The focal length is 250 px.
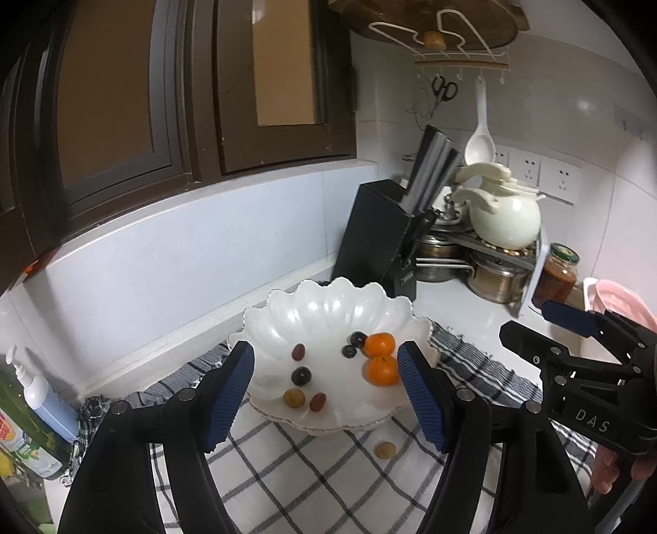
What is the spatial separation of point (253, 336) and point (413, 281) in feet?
1.01

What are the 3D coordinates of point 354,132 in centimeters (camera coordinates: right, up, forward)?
(7.4, 37.1, 56.0)

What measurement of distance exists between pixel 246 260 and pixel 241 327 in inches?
4.68

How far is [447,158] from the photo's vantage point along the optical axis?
1.037 feet

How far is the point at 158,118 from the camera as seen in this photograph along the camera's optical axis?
31.8 cm

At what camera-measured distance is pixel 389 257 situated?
398 mm

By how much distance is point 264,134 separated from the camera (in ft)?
1.35

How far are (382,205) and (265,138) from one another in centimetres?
25.7

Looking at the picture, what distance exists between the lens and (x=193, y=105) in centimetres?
29.9

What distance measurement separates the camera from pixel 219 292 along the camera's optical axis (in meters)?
0.40

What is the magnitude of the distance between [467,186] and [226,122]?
48.0 cm

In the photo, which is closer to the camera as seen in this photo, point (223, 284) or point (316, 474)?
point (316, 474)

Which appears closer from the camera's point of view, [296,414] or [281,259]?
[296,414]

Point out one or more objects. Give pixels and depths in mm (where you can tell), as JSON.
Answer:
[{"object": "checked cloth", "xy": [288, 473], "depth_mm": 225}, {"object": "white scalloped bowl", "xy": [329, 288], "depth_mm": 449}, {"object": "small brownish fruit", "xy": [385, 451], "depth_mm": 230}, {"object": "pump bottle", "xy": [37, 394]}]

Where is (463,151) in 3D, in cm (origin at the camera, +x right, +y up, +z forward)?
(30.9, 28.5, 45.0)

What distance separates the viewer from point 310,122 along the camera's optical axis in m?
0.49

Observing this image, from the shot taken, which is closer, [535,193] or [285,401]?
[285,401]

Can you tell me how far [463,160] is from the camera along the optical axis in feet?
1.48
